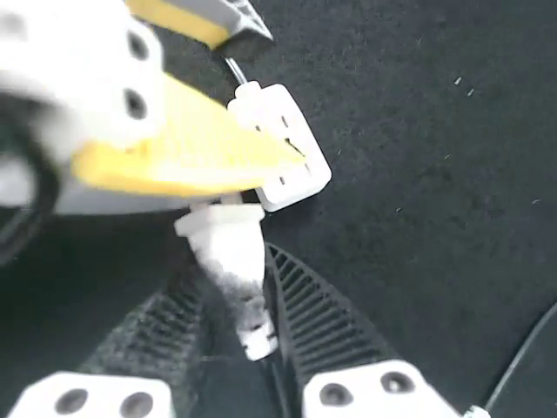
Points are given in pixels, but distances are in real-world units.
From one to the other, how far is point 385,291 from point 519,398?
82mm

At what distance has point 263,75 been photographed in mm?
185

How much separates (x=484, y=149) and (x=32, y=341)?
0.222 metres

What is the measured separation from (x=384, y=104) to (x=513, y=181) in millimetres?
78

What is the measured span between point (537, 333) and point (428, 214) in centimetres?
7.8

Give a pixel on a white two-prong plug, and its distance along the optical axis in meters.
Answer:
(228, 252), 0.108 meters

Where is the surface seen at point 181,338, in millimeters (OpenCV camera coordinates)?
(-20, 29, 86)

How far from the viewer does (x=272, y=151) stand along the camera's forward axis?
0.099m

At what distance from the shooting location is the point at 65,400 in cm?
6.8

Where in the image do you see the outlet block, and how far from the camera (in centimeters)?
(303, 182), 15.9 centimeters

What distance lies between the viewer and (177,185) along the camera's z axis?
0.221ft

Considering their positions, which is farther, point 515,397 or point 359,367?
point 515,397

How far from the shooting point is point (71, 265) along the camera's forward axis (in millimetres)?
160

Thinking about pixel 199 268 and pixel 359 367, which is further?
pixel 199 268

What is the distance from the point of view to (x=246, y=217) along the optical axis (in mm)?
113

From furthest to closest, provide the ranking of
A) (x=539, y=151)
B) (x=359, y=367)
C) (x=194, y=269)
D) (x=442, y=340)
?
(x=539, y=151), (x=442, y=340), (x=194, y=269), (x=359, y=367)

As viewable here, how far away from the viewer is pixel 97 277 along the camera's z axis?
0.161 metres

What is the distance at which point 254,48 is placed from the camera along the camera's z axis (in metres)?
0.116

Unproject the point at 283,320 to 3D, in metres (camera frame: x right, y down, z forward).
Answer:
(0.002, 0.027, 0.092)
